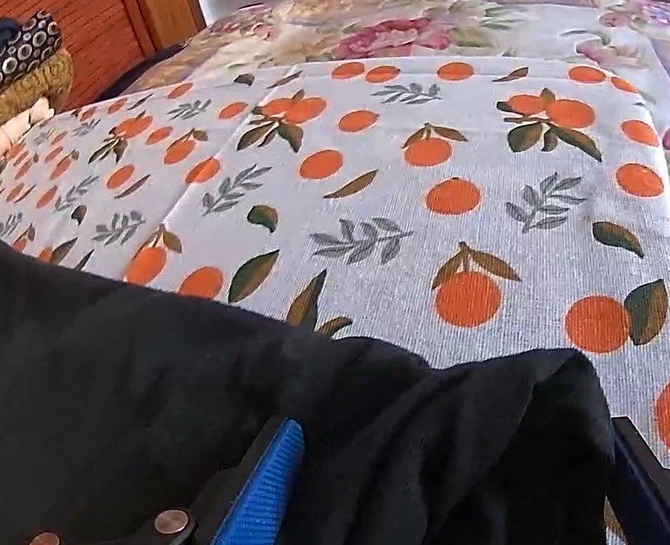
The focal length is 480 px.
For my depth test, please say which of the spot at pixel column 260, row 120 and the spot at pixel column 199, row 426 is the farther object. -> The spot at pixel column 260, row 120.
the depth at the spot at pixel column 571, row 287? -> 137 mm.
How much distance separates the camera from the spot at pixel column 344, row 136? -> 221 mm.
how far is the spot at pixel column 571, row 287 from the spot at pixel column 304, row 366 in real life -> 83 mm.
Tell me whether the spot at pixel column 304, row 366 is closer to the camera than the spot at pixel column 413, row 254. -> Yes.
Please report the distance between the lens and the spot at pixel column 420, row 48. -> 884 mm.
